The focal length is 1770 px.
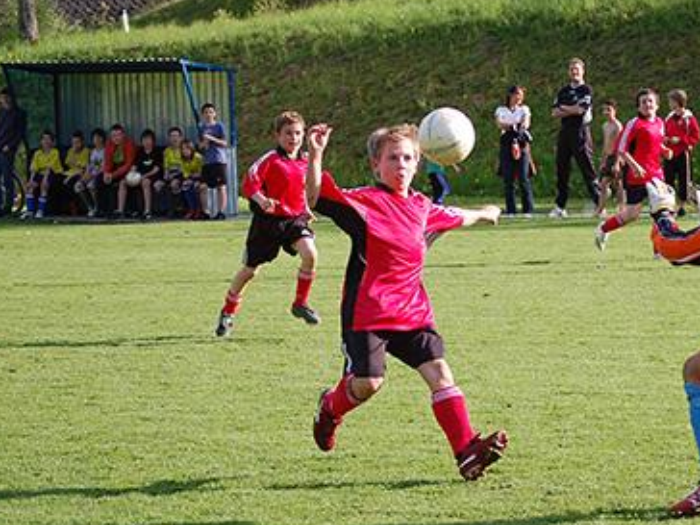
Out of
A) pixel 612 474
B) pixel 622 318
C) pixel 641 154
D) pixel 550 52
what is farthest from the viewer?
pixel 550 52

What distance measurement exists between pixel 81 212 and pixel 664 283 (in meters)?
15.1

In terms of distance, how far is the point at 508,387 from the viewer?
1035 centimetres

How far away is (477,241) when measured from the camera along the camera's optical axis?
71.6 ft

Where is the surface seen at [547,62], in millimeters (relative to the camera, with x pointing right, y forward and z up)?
(4098, 36597, 4163)

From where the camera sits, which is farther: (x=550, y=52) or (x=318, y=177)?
(x=550, y=52)

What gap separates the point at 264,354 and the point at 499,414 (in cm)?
308

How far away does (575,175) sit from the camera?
32.9 metres

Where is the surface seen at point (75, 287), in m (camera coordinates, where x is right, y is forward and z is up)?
(-2.64, 17.22, -0.24)

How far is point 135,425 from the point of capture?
9.48 m

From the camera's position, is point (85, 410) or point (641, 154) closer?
point (85, 410)

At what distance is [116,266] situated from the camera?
64.3 ft

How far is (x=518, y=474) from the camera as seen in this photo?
25.9ft

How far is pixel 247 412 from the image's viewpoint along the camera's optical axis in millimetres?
9809

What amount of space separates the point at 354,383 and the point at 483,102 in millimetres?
28231

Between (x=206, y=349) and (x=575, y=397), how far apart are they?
3475 mm

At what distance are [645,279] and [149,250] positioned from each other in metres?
7.45

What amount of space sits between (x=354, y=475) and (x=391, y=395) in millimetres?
2395

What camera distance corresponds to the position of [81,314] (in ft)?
48.7

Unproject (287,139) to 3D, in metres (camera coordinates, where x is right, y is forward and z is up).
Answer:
(-0.47, 13.26, 0.92)

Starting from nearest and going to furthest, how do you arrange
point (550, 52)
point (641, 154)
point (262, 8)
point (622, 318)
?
point (622, 318), point (641, 154), point (550, 52), point (262, 8)

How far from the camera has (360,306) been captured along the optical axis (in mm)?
7957

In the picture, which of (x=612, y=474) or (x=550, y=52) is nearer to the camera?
(x=612, y=474)
